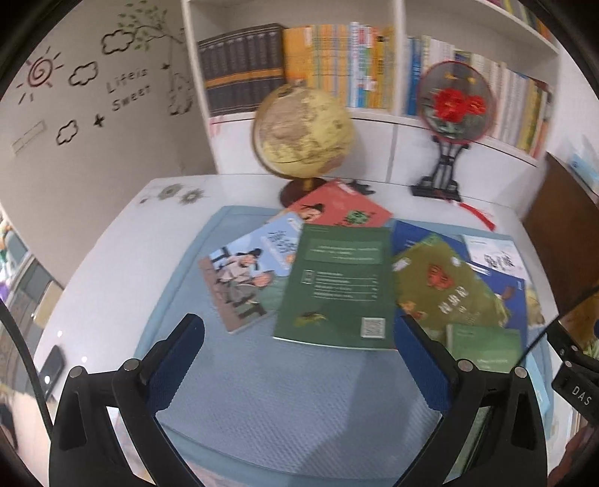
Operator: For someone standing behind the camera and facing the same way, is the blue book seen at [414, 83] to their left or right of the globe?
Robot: right
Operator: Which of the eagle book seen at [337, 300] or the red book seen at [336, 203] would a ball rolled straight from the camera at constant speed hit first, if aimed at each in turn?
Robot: the eagle book
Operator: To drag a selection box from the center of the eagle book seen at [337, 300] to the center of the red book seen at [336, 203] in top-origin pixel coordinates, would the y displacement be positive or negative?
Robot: negative
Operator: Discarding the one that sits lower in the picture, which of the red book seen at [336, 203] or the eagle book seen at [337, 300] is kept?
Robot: the red book
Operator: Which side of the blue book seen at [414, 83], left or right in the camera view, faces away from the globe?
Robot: right
